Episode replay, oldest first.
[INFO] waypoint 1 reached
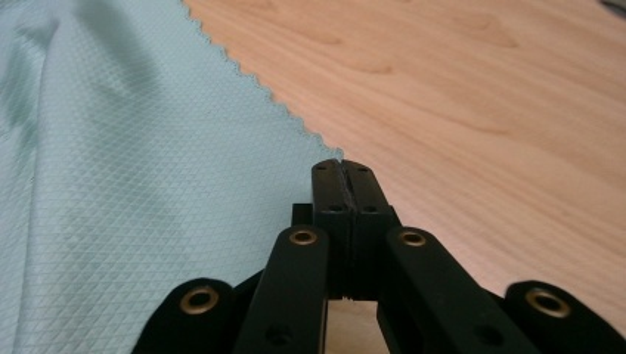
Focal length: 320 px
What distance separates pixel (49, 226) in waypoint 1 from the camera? 3.8 in
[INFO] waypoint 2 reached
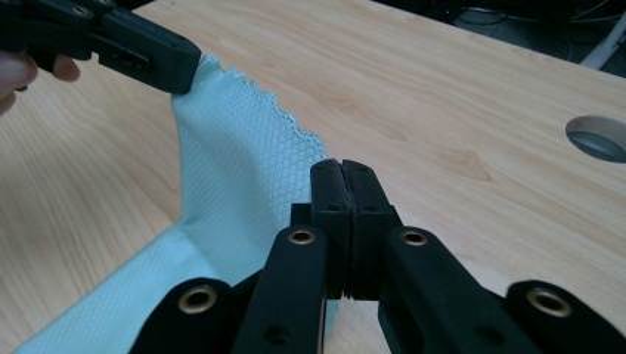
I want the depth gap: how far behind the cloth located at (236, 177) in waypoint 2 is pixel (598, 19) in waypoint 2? 51.5 in
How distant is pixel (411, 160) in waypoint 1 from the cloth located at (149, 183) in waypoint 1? 4.5 in
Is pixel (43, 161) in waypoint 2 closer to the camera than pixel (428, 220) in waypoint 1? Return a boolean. false
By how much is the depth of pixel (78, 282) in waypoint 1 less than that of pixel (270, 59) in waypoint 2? 9.9 in
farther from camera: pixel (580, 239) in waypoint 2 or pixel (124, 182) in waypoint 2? pixel (124, 182) in waypoint 2
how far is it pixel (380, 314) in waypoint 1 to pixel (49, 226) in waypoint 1 4.0 in
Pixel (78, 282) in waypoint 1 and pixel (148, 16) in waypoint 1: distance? 6.1 in
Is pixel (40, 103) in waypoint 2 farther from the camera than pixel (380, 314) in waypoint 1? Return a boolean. true
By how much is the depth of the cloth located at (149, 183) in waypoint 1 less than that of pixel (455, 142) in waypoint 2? 4.5 in
